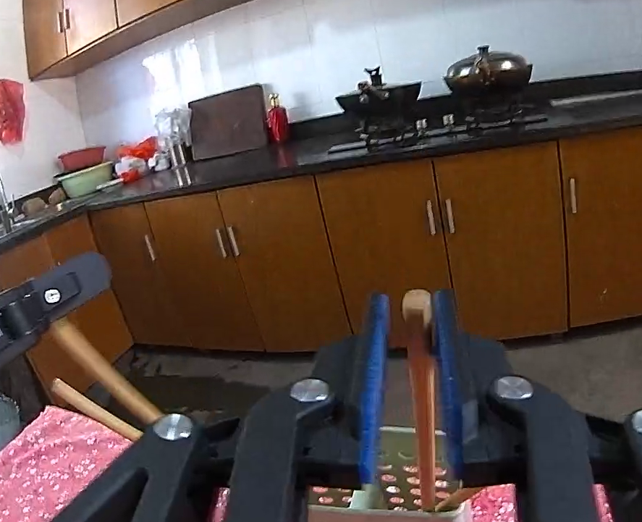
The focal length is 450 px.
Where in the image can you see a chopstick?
(421, 402)

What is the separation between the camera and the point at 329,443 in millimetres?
76

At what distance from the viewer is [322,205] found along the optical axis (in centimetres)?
146.3

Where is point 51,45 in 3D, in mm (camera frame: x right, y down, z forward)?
(-1518, -1041, 1880)

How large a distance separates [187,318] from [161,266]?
0.246 meters

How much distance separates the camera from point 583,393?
116.5cm

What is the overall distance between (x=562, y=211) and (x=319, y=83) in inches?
47.03

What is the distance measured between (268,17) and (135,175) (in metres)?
1.038

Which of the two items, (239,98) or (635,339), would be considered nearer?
(635,339)

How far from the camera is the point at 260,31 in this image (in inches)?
73.95

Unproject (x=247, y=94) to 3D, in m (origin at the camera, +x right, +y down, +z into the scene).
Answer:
(-0.361, -0.755, 1.965)

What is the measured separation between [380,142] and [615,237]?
33.11 inches

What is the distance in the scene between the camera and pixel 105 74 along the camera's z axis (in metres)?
2.280

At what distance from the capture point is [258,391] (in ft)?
5.510

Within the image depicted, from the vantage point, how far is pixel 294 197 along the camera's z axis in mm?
1483

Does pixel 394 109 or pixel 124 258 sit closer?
pixel 394 109

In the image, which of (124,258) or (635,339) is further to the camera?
(124,258)

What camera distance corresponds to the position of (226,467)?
75 mm
